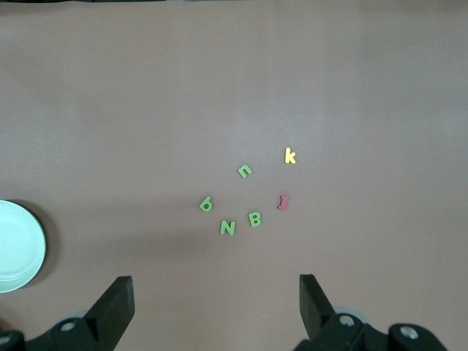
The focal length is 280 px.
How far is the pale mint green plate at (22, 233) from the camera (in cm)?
60.7
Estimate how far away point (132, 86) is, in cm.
61.0
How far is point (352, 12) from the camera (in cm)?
62.0
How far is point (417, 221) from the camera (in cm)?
64.9
